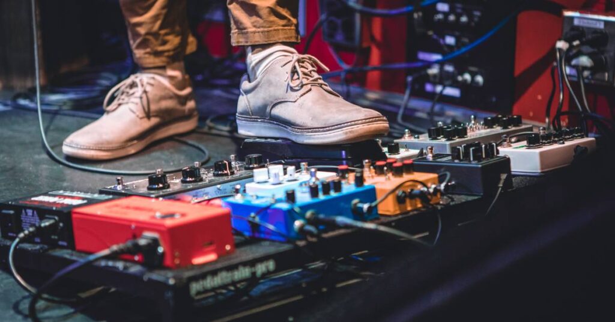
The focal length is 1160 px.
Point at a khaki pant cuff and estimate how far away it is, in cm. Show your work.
Pixel: (264, 36)
Edge pixels: (230, 38), (298, 33)
Size in the image = √((298 - 230)² + (38 - 33)²) = 68 px
Actual size ≈ 11.4 cm
Depth = focal length · actual size / size in the image = 1160 · 11.4 / 68 = 194.5 cm
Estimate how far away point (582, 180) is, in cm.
128.5
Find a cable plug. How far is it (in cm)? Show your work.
Pixel: (142, 248)
Edge pixels: (109, 247), (163, 251)
Size in the image = √((163 - 109)² + (251 - 247)²) = 54 px
Actual size ≈ 6.5 cm
Depth = focal length · actual size / size in the image = 1160 · 6.5 / 54 = 139.6 cm
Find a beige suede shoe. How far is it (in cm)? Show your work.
Pixel: (302, 106)
Edge pixels: (240, 90), (388, 129)
Size in the image = √((388 - 240)² + (129 - 90)²) = 153 px
Actual size ≈ 25.0 cm
Depth = focal length · actual size / size in the image = 1160 · 25.0 / 153 = 189.5 cm
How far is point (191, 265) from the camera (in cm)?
139.4
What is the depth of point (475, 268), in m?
1.24
